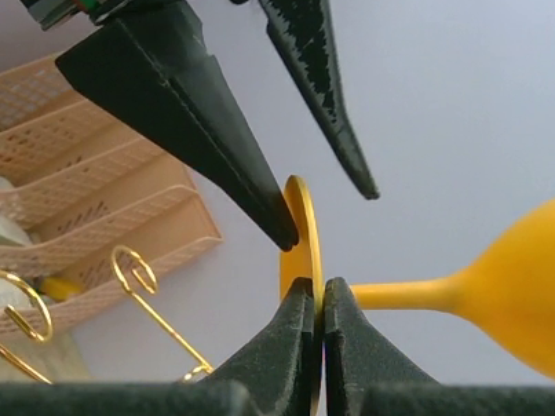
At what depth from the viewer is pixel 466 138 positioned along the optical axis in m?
0.760

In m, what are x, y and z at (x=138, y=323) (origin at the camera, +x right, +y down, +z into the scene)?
(-0.207, 0.173, 0.823)

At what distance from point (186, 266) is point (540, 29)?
24.37 inches

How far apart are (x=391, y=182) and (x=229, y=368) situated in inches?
28.03

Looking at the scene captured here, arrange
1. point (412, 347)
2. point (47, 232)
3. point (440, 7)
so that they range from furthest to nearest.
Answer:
point (47, 232) > point (440, 7) > point (412, 347)

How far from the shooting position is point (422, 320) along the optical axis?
0.737 meters

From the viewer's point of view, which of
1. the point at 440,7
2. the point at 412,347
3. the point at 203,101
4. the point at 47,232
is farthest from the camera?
the point at 47,232

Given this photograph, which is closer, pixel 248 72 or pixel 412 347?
pixel 412 347

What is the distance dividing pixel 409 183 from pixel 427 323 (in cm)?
19.9

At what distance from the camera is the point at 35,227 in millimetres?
853

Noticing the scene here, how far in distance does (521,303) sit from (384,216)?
620 millimetres

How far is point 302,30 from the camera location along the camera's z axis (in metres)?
0.145

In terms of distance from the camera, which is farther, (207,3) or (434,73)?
(207,3)

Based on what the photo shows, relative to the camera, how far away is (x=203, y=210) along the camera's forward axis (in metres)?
0.810

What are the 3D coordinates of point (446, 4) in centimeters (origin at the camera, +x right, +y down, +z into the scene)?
(25.0, -29.9, 78.7)

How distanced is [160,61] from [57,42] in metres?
0.791

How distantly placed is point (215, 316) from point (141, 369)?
0.450 feet

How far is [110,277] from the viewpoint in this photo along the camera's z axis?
0.832 metres

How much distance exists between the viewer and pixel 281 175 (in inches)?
31.88

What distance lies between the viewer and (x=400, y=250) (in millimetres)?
762

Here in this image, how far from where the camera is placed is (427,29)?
79.0cm

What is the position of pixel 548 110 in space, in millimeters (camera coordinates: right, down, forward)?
(382, -137, 735)
